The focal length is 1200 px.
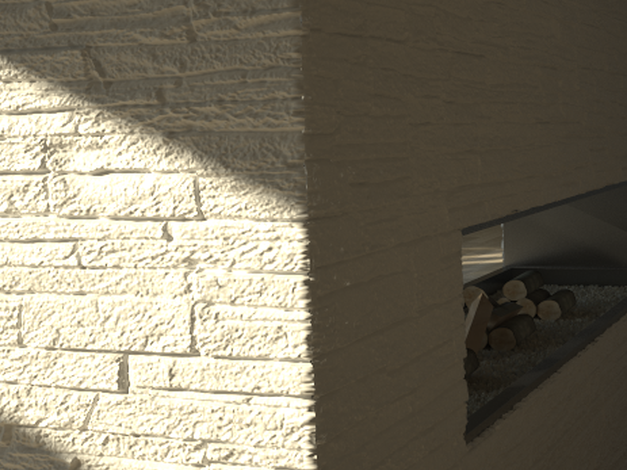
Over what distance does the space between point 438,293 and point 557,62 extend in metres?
1.02

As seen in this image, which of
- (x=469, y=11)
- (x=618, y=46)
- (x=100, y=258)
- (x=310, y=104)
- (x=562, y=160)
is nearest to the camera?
(x=310, y=104)

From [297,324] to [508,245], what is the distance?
3.30 meters

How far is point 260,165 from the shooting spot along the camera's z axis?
5.49 ft

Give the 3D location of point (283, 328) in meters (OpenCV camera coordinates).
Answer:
(-0.04, 0.13, 1.68)

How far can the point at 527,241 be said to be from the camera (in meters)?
4.83

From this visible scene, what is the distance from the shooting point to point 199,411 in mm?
1747

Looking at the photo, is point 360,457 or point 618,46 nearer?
point 360,457

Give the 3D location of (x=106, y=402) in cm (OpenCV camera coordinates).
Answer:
(-30, 25, 182)

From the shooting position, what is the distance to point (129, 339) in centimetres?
178

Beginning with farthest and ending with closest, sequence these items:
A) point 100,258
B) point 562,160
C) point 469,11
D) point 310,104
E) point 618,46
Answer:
point 618,46
point 562,160
point 469,11
point 100,258
point 310,104

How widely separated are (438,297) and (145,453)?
0.60 meters

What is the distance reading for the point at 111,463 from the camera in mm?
1824

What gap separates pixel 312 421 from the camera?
1.67 meters

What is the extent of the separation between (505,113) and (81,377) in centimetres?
111

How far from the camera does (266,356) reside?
1.70 meters

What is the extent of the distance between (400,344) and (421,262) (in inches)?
6.6

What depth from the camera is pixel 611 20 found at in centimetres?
350

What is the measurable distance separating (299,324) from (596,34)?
1.97 metres

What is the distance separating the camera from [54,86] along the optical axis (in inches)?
71.1

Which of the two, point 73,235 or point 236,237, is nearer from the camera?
point 236,237

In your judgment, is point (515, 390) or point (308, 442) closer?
point (308, 442)

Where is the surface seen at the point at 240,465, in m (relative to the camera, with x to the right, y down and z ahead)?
(-0.10, 0.32, 1.74)
